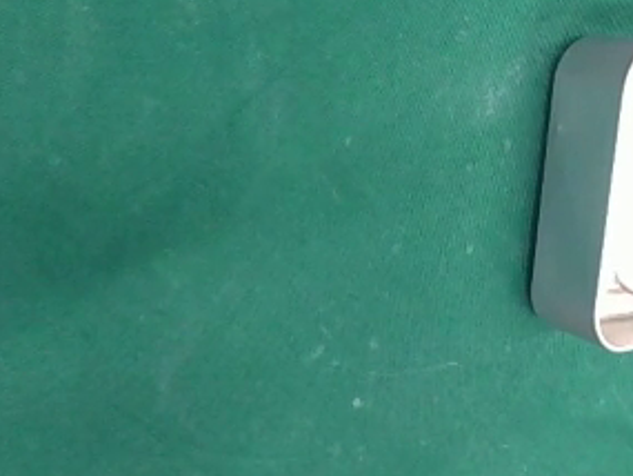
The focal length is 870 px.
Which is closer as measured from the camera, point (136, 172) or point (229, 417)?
point (136, 172)

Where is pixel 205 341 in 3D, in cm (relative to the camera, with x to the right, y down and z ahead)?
(-2.7, 2.6, 21.9)

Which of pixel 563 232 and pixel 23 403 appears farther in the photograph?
pixel 563 232

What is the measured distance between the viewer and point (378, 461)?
0.827 feet

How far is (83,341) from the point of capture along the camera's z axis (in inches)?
8.13

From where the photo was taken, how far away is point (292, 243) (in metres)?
0.22

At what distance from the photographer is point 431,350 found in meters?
0.25

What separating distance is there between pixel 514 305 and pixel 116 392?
12.0 cm

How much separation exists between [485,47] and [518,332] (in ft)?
0.28

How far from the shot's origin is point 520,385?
27.1 cm

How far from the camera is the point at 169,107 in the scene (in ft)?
0.67

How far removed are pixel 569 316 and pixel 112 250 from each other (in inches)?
5.15

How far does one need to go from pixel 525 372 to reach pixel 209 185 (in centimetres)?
12.1

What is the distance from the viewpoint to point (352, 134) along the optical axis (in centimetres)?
22.5

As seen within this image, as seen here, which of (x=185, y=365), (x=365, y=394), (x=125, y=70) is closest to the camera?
(x=125, y=70)

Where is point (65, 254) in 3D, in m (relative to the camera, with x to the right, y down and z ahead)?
(-0.054, 0.004, 0.201)

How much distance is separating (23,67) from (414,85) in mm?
92

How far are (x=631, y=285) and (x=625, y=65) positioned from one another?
0.08 metres

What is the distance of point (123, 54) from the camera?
197 mm

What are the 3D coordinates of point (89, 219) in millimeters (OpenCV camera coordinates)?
(-49, -3, 202)

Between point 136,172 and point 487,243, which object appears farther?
point 487,243

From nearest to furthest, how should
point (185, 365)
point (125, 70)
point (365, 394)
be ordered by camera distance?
point (125, 70) → point (185, 365) → point (365, 394)

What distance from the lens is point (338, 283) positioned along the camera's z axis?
0.23 metres
